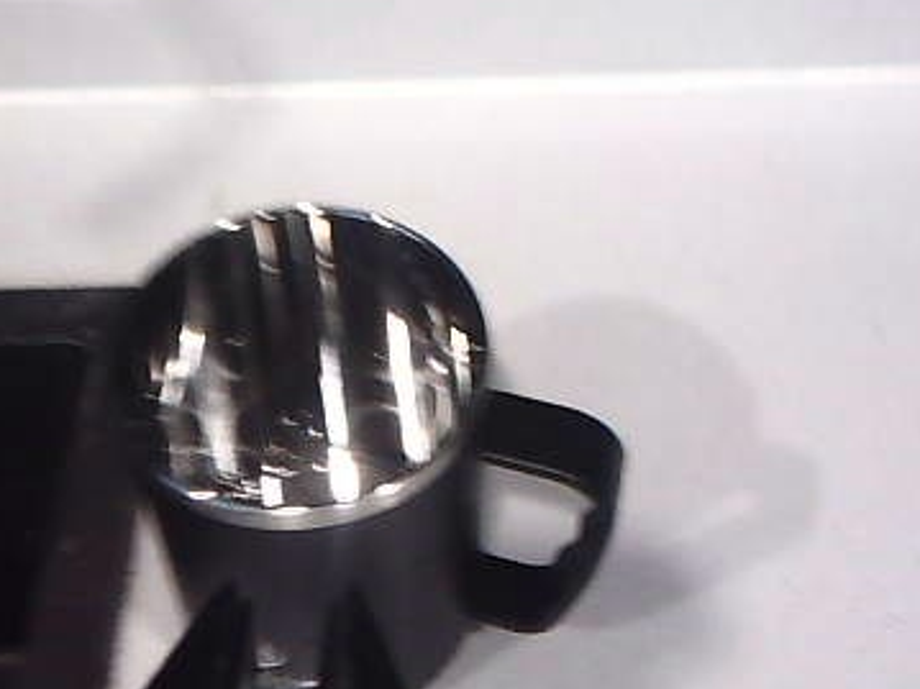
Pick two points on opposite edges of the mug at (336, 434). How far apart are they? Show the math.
Actual size ≈ 12.4 cm
Endpoints: (192, 243), (478, 621)
Apparent size = sqrt((478 - 192)^2 + (621 - 243)^2) = 474 px
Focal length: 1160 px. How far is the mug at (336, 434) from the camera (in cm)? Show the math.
Depth = focal length * actual size / apparent size = 1160 * 12.4 / 474 = 30.3 cm
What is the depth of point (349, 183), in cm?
44.9
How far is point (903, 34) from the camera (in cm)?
47.1
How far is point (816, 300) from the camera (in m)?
0.404
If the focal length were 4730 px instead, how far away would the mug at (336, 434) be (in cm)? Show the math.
Depth = focal length * actual size / apparent size = 4730 * 12.4 / 474 = 123.7 cm
